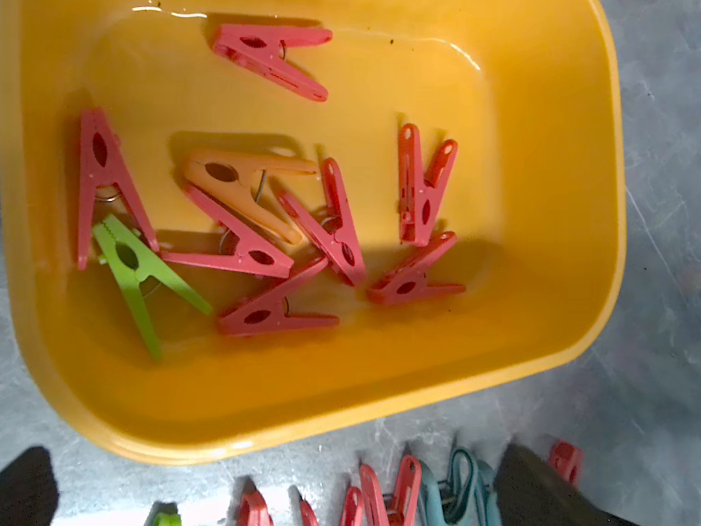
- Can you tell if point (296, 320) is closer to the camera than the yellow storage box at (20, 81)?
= no
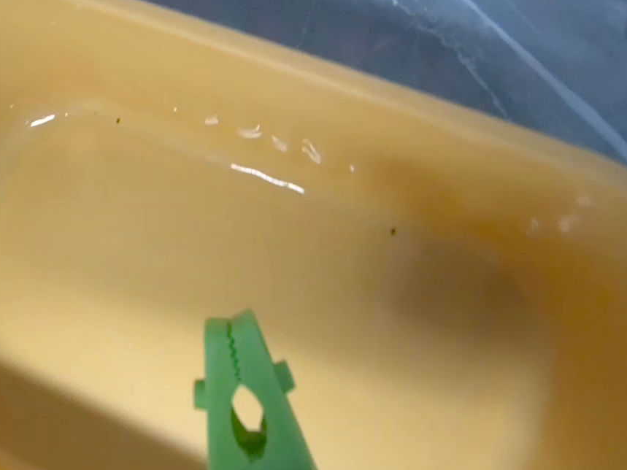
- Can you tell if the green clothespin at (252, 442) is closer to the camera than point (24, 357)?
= yes
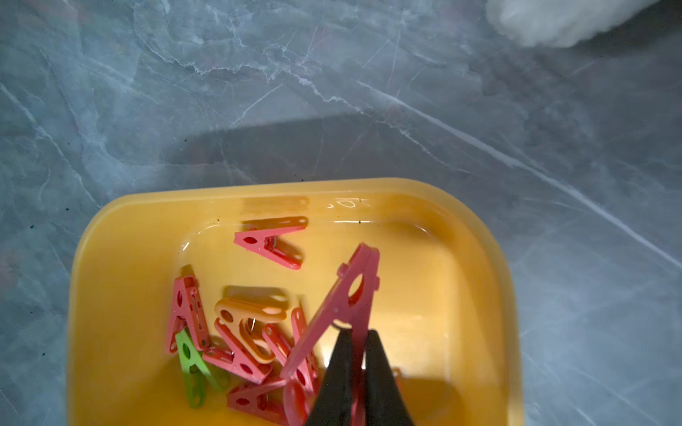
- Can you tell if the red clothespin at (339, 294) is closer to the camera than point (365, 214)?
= yes
